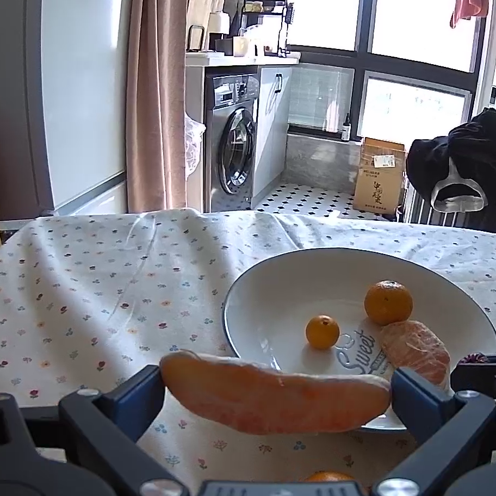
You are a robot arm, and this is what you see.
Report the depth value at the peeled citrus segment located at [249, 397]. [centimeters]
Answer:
13 centimeters
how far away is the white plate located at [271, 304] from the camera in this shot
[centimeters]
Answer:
32 centimeters
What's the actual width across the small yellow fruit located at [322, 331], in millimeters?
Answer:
26 millimeters
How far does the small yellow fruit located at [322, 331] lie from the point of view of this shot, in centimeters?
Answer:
29 centimeters
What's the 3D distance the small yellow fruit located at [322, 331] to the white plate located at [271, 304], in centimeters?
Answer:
5 centimeters
